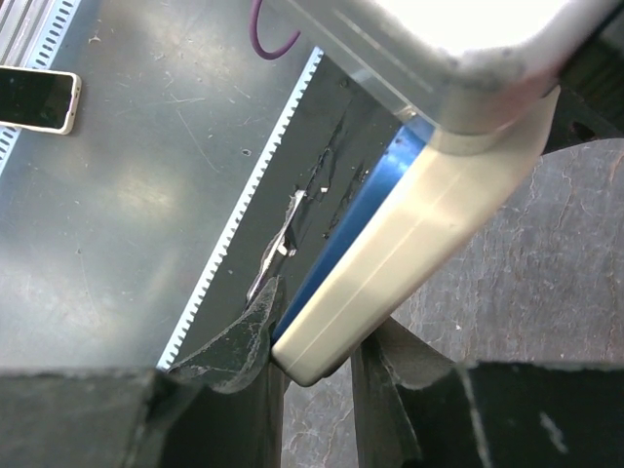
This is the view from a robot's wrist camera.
[request] I want to know how far point [8, 247] is from point [167, 318]. Measure in centimeters.
[reply] 26.2 cm.
[request] I want to know how far point [502, 337] is from point [69, 210]. Measure in centimeters.
[reply] 53.8 cm.
[request] I want to know how far point [38, 295] is from point [565, 232]. Measure in centimeters.
[reply] 62.9 cm.
[request] For this image, is point [38, 295] less than 130 cm away from the camera? True or false?
[reply] True.
[request] What's the depth of point [69, 210] in this frame (centimeters)?
[reply] 55.2 cm.
[request] Which has the lower depth value, point [565, 232] or point [8, 247]?
[reply] Point [565, 232].
